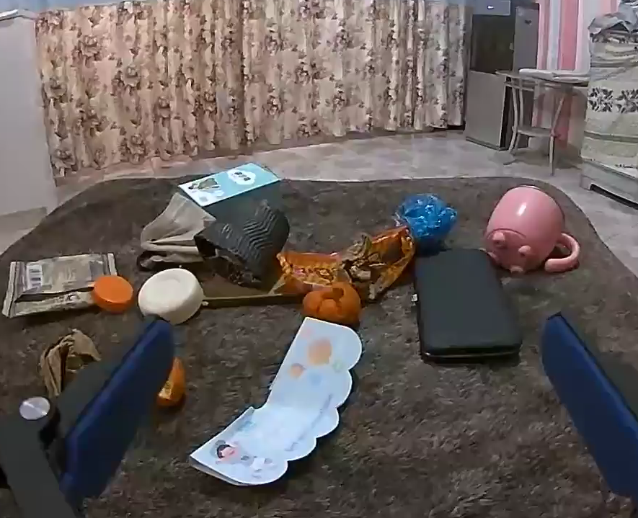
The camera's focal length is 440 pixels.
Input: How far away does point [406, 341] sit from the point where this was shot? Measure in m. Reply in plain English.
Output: Point [406, 341] sits about 0.34 m away.
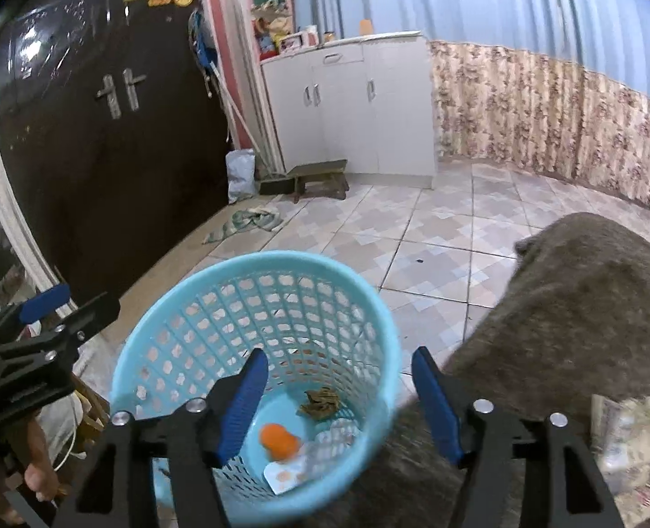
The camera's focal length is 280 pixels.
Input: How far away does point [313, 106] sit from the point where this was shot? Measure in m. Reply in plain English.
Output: Point [313, 106] sits about 1.47 m away.
